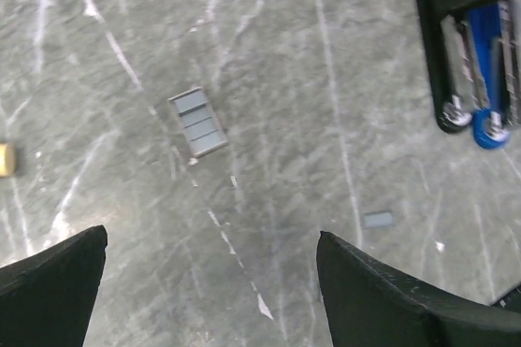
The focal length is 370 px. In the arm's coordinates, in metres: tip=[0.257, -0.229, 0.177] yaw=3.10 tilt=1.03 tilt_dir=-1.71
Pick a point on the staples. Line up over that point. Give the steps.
Staples: at (199, 122)
Spot straight below the gripper: (189, 242)
Error right in the image ≈ 0.006 m
Error up in the image ≈ 0.104 m
Image right, in the arm's axes = (cos(yaw), sin(yaw)) = (cos(3.10), sin(3.10)) = (-0.999, 0.042)
Image up, in the arm's axes = (-sin(yaw), cos(yaw)) = (-0.042, -0.999)
Move = error right × image right + error up × image up = 0.006 × (-0.999, 0.042) + 0.104 × (-0.042, -0.999) = (-0.010, -0.104) m
Goal = tip + move = (0.257, -0.229) + (-0.010, -0.104) = (0.247, -0.333) m
Distance to move = √((-0.010)² + (-0.104)²) = 0.104 m
Lined up before moving (within 0.02 m)? 0.104 ≥ 0.02, so no
